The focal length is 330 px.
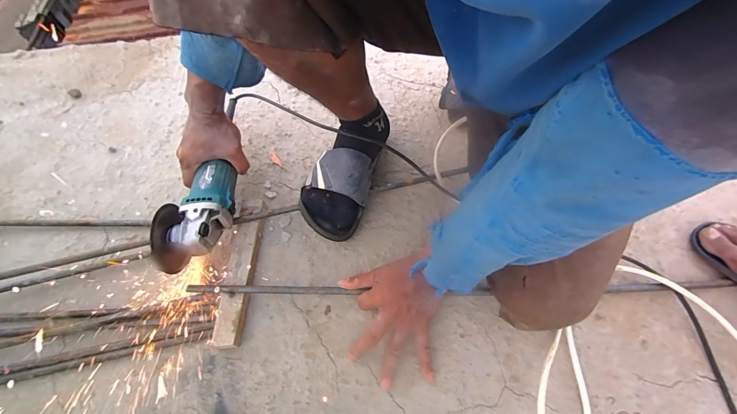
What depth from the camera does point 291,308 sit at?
20.21 inches

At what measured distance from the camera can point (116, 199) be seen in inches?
25.02

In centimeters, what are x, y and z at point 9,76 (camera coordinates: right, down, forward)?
(-91.8, -33.3, 83.3)

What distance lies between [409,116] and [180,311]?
55.3cm

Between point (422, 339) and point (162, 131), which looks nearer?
point (422, 339)

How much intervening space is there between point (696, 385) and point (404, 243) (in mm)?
440

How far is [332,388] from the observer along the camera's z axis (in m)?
0.454

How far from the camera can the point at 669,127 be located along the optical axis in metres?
0.162

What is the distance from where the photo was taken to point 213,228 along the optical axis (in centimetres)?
48.5

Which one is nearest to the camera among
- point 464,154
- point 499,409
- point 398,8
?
point 398,8

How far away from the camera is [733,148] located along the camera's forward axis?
15.4cm

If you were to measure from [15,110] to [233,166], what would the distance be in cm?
66.2

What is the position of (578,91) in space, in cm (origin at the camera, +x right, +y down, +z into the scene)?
(12.4, -6.8, 19.2)

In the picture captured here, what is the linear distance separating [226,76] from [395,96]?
37.7 centimetres

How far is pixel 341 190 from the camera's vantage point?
0.523m

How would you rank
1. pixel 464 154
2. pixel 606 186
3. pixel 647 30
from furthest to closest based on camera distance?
1. pixel 464 154
2. pixel 606 186
3. pixel 647 30

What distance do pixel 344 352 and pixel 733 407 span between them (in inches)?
20.35

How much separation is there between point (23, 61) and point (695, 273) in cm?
151.0

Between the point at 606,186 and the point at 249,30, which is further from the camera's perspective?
the point at 249,30

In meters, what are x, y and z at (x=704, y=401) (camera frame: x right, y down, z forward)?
(0.447, 0.259, 0.433)

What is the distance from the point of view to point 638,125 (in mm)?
170

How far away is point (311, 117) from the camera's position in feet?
2.296

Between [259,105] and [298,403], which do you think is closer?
[298,403]
